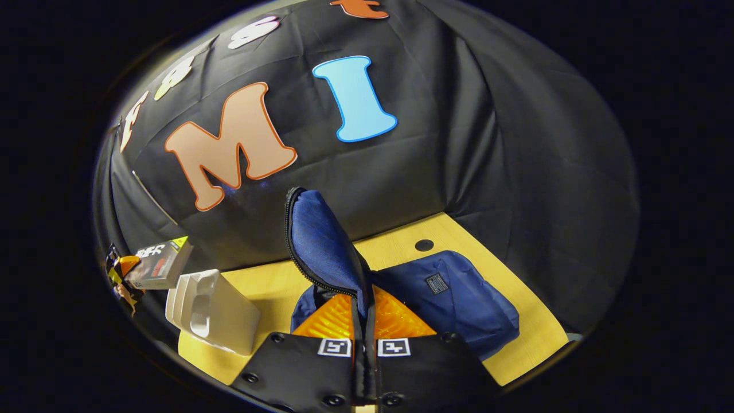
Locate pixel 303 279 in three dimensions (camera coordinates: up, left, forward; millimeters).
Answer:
(-233, 194, 501)

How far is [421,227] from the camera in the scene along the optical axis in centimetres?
58.7

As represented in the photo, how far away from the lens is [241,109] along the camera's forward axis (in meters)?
0.335

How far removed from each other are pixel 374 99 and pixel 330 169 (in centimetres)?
25.3

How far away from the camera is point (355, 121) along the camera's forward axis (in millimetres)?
423

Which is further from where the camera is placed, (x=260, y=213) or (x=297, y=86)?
(x=260, y=213)

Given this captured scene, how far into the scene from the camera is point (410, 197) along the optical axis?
54.8 cm

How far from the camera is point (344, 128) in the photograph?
426 millimetres

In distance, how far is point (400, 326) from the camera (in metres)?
0.083

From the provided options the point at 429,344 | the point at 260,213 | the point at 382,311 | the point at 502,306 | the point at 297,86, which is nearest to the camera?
the point at 429,344

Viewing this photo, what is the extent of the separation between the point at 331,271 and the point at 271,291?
512 mm

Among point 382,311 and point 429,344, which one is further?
point 382,311

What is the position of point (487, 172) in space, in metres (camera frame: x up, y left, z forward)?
(0.151, -0.416, 0.518)

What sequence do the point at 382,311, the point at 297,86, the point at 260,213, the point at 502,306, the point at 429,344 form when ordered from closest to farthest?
the point at 429,344, the point at 382,311, the point at 502,306, the point at 297,86, the point at 260,213

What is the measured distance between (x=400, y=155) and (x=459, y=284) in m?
0.390

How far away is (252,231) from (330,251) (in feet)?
1.732

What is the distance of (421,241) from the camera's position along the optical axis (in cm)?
51.9

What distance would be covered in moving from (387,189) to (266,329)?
21.90 inches

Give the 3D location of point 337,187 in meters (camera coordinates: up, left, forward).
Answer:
(0.074, 0.079, 0.489)

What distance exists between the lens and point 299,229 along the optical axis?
119 millimetres

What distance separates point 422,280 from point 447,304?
7.4 cm

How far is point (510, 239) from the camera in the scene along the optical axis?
0.562m
